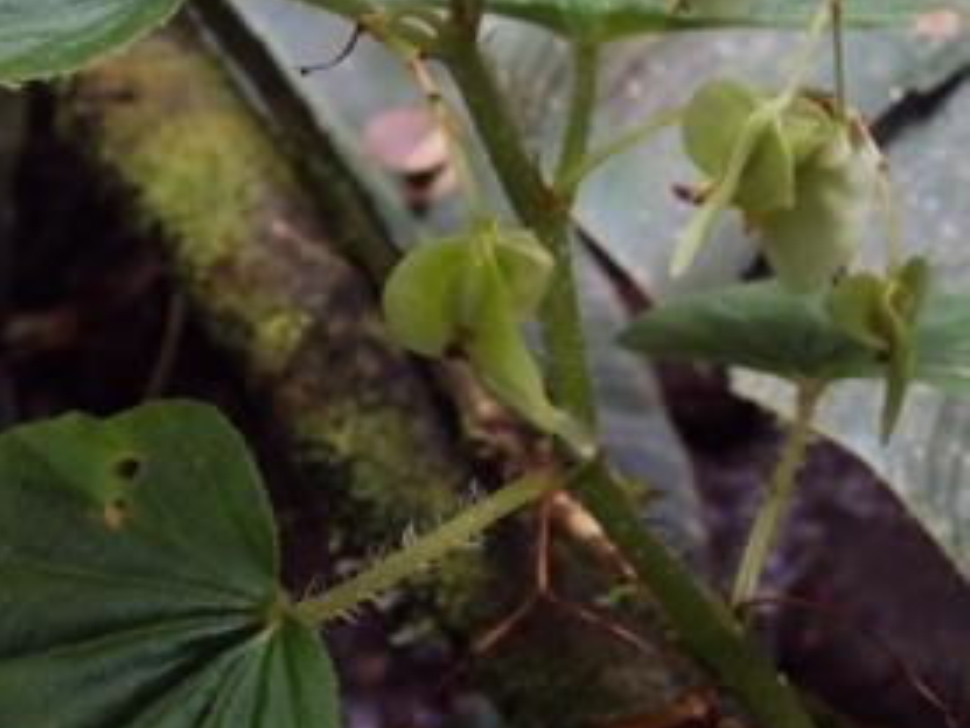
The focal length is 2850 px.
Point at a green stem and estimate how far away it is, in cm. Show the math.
Location: (541, 222)
Opposite edges: (474, 47), (593, 428)
Span in the image = √((593 − 474)² + (428 − 47)²) = 399 px
Actual span ≈ 5.7 cm
Depth = focal length × actual span / span in the image = 2850 × 5.7 / 399 = 40.7 cm
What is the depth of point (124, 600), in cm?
39.2
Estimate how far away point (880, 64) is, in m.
0.518
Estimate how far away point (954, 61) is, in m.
0.517
